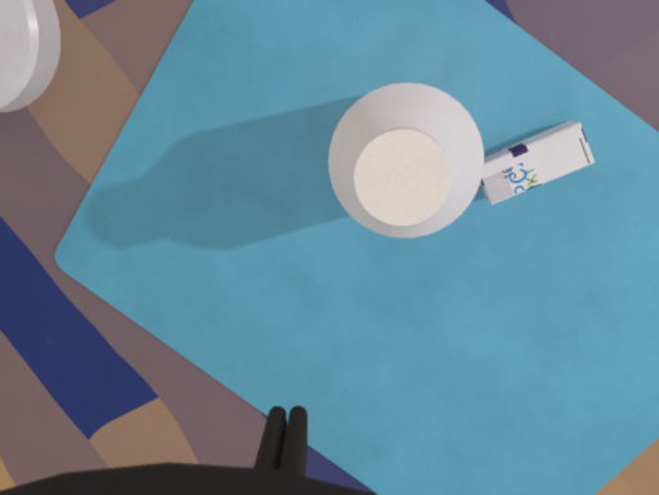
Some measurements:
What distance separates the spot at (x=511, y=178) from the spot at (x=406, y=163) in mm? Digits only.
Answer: 121
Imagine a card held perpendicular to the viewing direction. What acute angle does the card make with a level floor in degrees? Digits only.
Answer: 18
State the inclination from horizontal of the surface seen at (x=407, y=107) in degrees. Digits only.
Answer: 58
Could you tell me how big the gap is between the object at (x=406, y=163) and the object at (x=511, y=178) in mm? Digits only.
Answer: 6
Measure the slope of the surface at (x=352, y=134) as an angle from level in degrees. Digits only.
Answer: 58
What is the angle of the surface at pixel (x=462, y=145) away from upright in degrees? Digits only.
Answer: 32
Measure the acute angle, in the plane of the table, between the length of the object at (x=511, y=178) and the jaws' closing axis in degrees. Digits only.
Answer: 24
